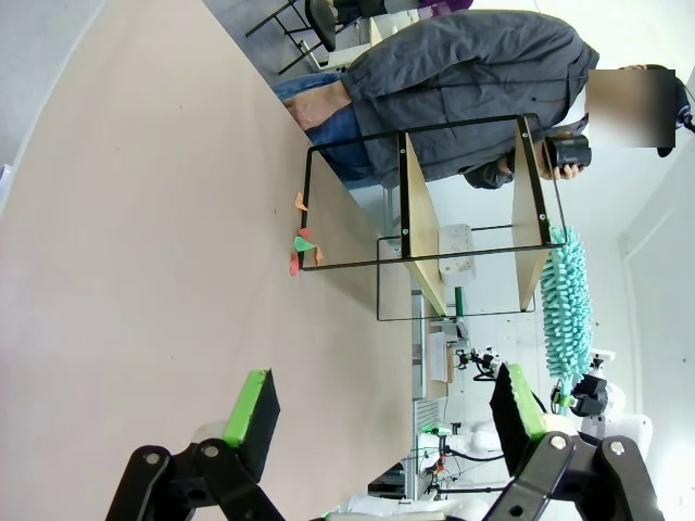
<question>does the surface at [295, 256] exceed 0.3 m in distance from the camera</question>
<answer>yes</answer>
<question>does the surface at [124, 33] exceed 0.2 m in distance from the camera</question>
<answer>yes</answer>
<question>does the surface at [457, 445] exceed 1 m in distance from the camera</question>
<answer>yes</answer>
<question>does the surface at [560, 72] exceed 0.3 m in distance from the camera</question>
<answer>yes</answer>
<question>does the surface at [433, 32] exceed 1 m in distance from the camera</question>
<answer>no</answer>
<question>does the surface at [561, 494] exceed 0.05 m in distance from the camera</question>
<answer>yes</answer>
